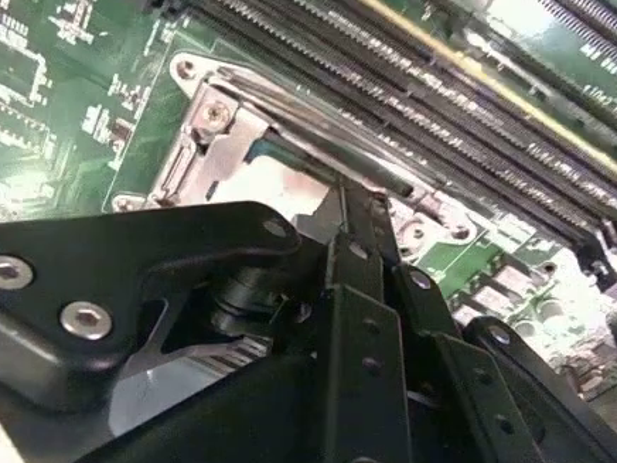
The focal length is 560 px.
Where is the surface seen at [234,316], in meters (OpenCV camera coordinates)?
(-0.014, 0.016, 0.108)

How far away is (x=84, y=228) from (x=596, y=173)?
0.134m

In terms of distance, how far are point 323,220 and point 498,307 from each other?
8.6 centimetres

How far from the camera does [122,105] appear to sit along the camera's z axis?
0.168 m

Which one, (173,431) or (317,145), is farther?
(317,145)

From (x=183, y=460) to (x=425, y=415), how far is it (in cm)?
4.2

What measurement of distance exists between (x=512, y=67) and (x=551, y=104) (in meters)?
0.015

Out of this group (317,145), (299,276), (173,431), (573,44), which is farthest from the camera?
(317,145)

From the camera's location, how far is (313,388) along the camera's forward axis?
7.9 centimetres

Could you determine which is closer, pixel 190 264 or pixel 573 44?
pixel 190 264

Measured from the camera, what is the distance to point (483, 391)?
0.288ft

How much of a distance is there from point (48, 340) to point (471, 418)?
0.194ft

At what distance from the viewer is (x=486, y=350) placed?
10.1cm

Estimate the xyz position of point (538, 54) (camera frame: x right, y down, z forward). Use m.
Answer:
(0.058, -0.045, 0.140)

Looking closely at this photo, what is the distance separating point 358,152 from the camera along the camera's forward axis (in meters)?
0.162

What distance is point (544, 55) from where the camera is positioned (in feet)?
0.461

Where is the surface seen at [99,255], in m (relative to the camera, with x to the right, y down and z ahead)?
(-0.030, 0.004, 0.082)

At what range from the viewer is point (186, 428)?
0.067 m

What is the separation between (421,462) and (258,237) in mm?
49

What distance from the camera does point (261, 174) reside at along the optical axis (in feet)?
0.543

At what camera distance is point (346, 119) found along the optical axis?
0.158 metres

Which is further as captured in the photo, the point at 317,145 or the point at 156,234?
the point at 317,145

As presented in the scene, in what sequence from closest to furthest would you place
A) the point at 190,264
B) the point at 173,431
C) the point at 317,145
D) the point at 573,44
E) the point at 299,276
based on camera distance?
the point at 173,431 → the point at 190,264 → the point at 299,276 → the point at 573,44 → the point at 317,145
